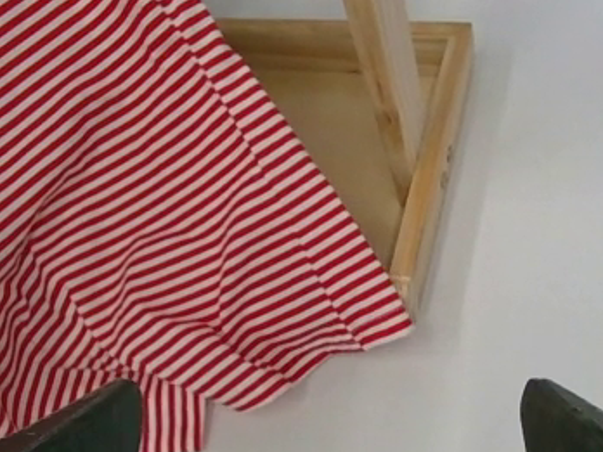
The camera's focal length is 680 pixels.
Prompt: At what distance from the camera does the surface at 449,153 appear (inches)?
Response: 20.2 inches

Prompt: For this image, determine the depth of the surface at 21,111. (Unit: inches)
Response: 16.9 inches

Prompt: Could you estimate how far the surface at 167,120 is from the camera (inches)?
Response: 17.9 inches

Prompt: How far back from the lens is the surface at 153,355 (inches)?
Response: 18.9 inches

Prompt: The surface at 215,331 closer than 10 inches to the lens? Reply YES or NO.
Response: NO

Prompt: how far away is the surface at 326,352 from the camera in this shot
(Unit: inches)
Response: 18.1 inches

